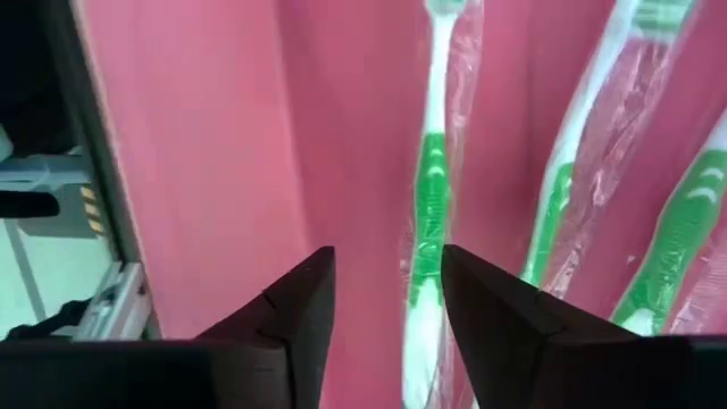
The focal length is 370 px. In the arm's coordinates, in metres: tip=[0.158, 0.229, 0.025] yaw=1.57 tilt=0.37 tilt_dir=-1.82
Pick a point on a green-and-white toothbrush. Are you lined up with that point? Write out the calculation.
Green-and-white toothbrush: at (690, 214)
Spot straight below the gripper: (414, 237)
Offset right in the image ≈ 0.078 m
Offset up in the image ≈ 0.017 m
Image right, in the arm's axes = (cos(yaw), sin(yaw)) = (cos(1.57), sin(1.57)) = (0.001, 1.000)
Image up, in the arm's axes = (-sin(yaw), cos(yaw)) = (-1.000, 0.001)
Move = offset right × image right + offset up × image up = 0.078 × (0.001, 1.000) + 0.017 × (-1.000, 0.001) = (-0.017, 0.078) m
Goal = tip + move = (0.158, 0.229) + (-0.017, 0.078) = (0.141, 0.307) m
Length of the move = √((-0.017)² + 0.078²) = 0.080 m
Lined up (within 0.02 m)? 0.080 ≥ 0.02, so no
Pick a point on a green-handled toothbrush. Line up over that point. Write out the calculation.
Green-handled toothbrush: at (425, 307)
Spot straight below the gripper: (414, 237)
Offset right in the image ≈ 0.005 m
Offset up in the image ≈ -0.027 m
Image right, in the arm's axes = (cos(yaw), sin(yaw)) = (cos(1.57), sin(1.57)) = (0.001, 1.000)
Image up, in the arm's axes = (-sin(yaw), cos(yaw)) = (-1.000, 0.001)
Move = offset right × image right + offset up × image up = 0.005 × (0.001, 1.000) + (-0.027) × (-1.000, 0.001) = (0.027, 0.005) m
Goal = tip + move = (0.158, 0.229) + (0.027, 0.005) = (0.185, 0.234) m
Length of the move = √(0.027² + 0.005²) = 0.027 m
Lined up to begin with (within 0.02 m)? 0.027 ≥ 0.02, so no
